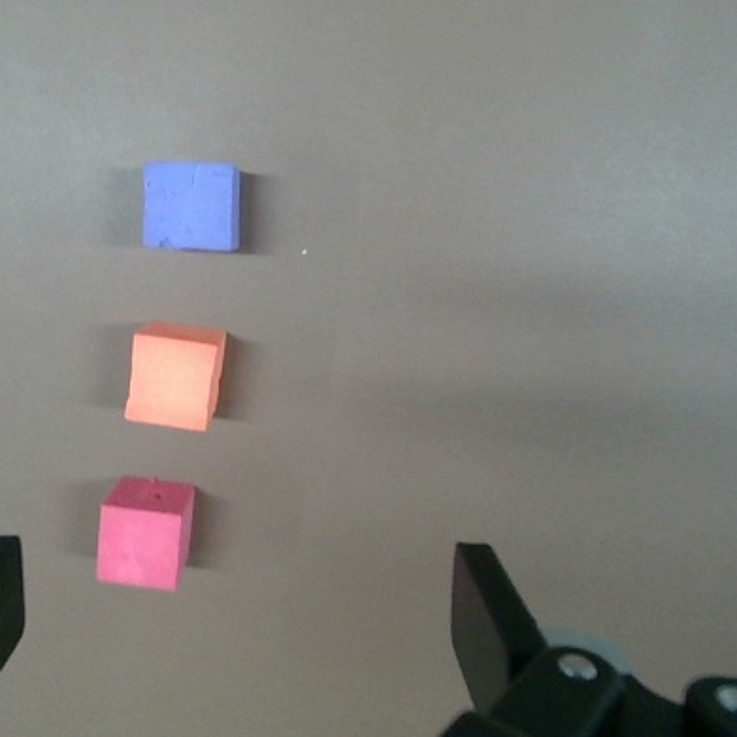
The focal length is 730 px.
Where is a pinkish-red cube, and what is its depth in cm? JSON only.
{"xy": [147, 511], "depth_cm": 53.1}
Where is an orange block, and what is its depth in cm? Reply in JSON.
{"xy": [176, 357], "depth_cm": 51.4}
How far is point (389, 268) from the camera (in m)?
0.561
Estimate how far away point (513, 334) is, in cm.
56.4
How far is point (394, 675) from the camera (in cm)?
60.0
